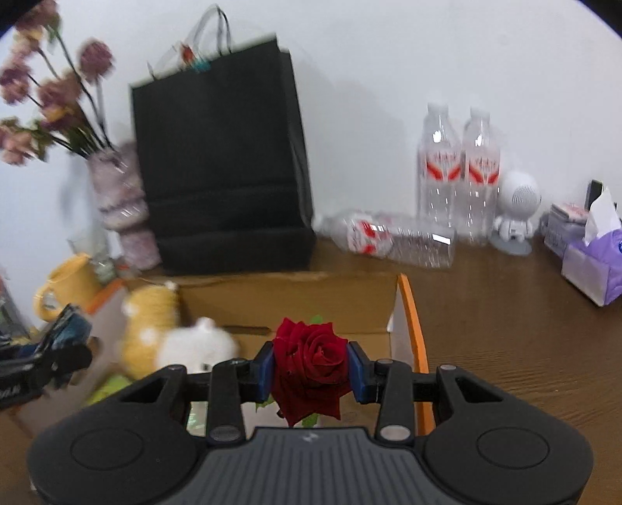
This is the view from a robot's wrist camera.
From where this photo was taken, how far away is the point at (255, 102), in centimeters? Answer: approximately 31 centimeters
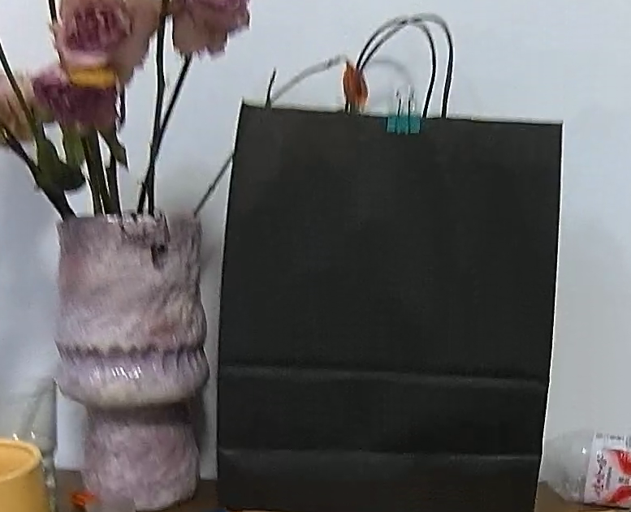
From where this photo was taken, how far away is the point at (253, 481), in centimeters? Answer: approximately 44 centimeters
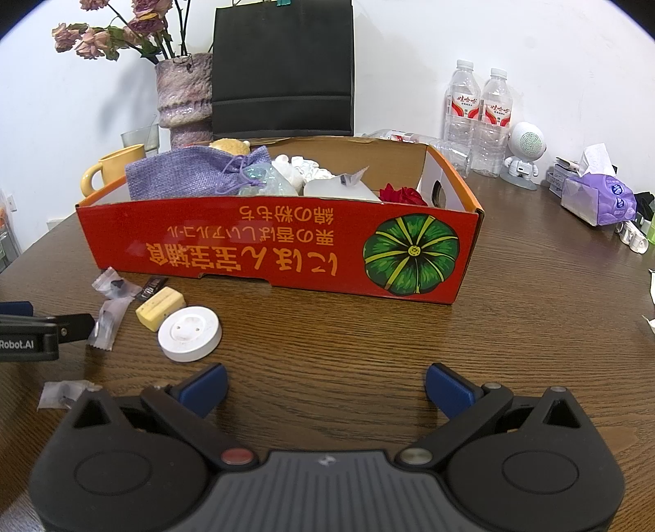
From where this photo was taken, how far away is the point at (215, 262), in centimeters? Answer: approximately 21 centimeters
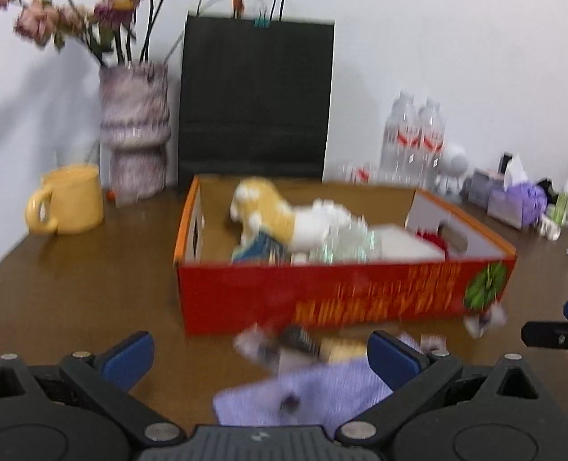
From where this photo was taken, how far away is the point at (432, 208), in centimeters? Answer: approximately 45 centimeters
